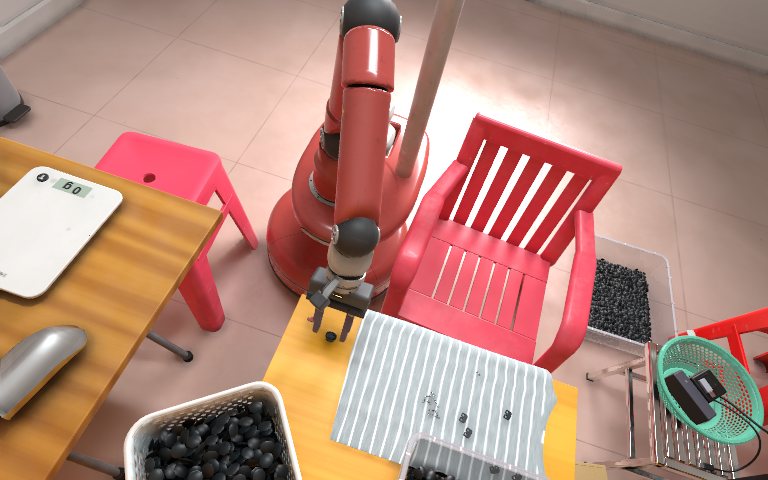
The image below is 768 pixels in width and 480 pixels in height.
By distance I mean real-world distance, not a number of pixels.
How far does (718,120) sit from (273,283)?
2527 mm

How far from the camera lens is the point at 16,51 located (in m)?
1.94

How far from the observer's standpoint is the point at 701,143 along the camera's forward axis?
7.601 ft

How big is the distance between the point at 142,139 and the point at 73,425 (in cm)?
81.4

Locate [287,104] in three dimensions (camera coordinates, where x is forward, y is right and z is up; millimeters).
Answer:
(2012, -433, 607)

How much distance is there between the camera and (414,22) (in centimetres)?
254.4

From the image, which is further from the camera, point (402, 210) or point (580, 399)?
point (580, 399)

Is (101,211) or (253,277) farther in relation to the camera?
(253,277)

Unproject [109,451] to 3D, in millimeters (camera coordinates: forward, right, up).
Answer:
(1177, -720, -555)

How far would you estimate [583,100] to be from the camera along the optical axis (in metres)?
2.37

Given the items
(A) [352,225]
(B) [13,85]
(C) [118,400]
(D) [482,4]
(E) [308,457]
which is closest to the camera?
(A) [352,225]

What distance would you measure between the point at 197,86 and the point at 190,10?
59.8 cm

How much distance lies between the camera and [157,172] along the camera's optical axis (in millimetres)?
1134

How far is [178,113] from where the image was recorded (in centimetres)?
188.2

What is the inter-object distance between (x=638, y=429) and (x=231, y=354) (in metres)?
1.30

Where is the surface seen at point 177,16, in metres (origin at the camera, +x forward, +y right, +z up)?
(2.247, -1.033, 1.119)

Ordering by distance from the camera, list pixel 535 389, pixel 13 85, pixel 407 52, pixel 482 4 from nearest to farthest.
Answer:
pixel 535 389 < pixel 13 85 < pixel 407 52 < pixel 482 4

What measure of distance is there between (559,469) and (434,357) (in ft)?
0.98

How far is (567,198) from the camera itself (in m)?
1.25

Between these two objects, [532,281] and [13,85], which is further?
[13,85]

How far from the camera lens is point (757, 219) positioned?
205.8cm

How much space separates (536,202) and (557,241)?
0.477 feet

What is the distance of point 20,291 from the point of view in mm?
659
